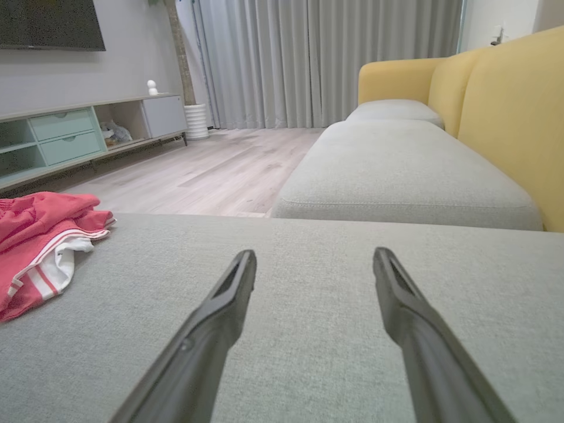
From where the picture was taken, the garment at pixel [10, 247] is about 35 centimetres away.
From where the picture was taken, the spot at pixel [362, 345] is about 20 centimetres away.
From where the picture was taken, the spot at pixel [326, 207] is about 59 centimetres away.
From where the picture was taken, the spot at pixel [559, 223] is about 49 centimetres away.
